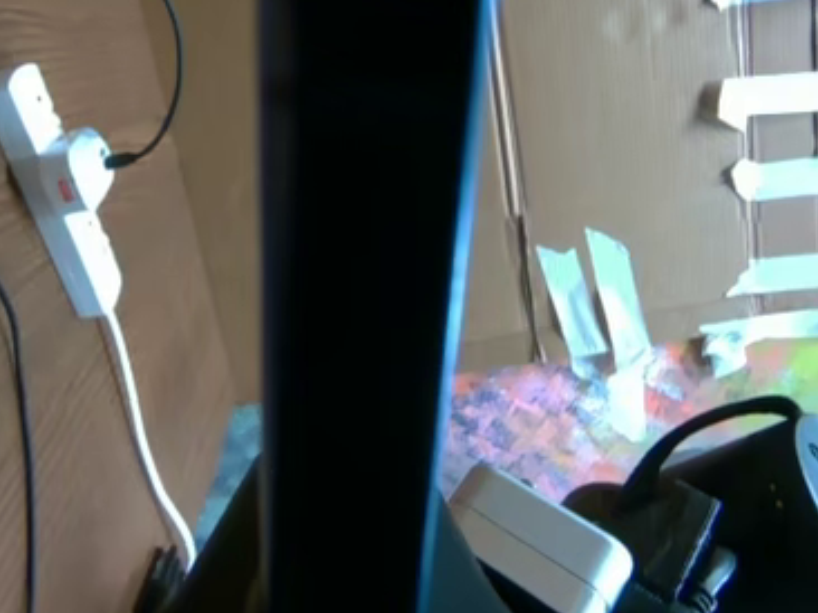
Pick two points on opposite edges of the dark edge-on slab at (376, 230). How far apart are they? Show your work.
Real span ~ 1.3 cm
Opposite edges: (262, 230), (468, 230)
Apparent span = 468 - 262 = 206 px
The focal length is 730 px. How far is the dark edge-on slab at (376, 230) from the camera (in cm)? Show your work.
Depth = focal length * real span / apparent span = 730 * 1.3 / 206 = 4.6 cm
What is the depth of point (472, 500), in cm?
17.7
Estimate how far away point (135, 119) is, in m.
0.83
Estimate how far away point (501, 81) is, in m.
0.95
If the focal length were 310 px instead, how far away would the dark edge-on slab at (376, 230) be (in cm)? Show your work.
Depth = focal length * real span / apparent span = 310 * 1.3 / 206 = 2.0 cm
